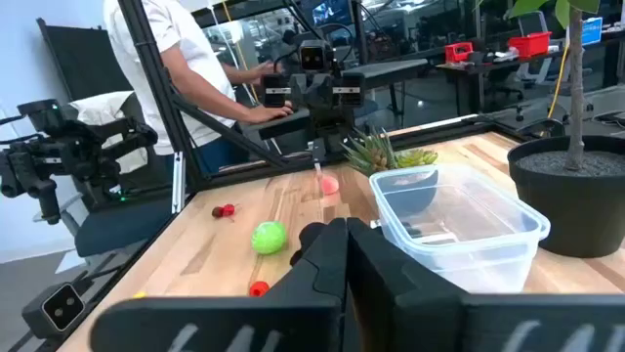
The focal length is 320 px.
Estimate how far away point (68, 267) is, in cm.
253.0
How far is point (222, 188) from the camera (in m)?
0.783
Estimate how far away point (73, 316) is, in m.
0.392
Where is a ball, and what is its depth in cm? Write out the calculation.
Pixel: (270, 233)
Opposite edges: (252, 237), (286, 237)
Size in pixels = 286 - 252 = 34 px
Real size ≈ 4.8 cm
Depth = focal length · real size / size in pixels = 320 · 4.8 / 34 = 45.2 cm
